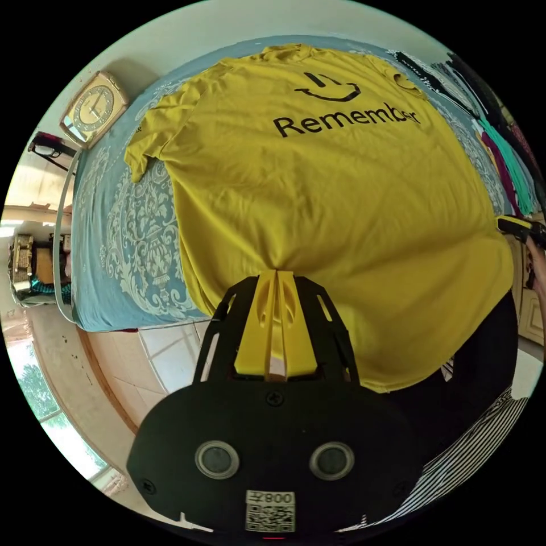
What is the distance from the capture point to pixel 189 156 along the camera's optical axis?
24.3 centimetres

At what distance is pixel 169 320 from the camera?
31.1 centimetres

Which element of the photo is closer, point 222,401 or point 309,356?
point 222,401

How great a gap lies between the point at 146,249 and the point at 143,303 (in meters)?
0.126

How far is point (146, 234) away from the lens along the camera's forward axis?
0.913 feet

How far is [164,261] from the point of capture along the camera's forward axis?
0.274 metres

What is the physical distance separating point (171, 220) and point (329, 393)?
1.154 feet

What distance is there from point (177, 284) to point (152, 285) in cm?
8.0

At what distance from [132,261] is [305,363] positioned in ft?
1.394

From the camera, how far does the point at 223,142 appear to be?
23.5 cm

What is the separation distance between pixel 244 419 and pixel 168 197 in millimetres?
377

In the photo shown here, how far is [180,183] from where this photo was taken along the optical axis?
9.36 inches

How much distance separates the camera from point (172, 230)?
10.52 inches

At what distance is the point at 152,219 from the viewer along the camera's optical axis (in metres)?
0.274

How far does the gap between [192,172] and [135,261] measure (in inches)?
9.49

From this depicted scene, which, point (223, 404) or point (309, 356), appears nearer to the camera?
point (223, 404)

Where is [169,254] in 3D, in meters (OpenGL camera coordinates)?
(-0.206, 0.047, -0.271)

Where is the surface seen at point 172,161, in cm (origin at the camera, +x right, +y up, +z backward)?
(-22.1, 25.1, -24.6)

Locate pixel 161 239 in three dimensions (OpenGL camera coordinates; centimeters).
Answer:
(-23.0, 8.0, -27.2)

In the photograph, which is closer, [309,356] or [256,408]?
[256,408]

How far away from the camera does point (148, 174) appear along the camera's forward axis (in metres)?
0.273
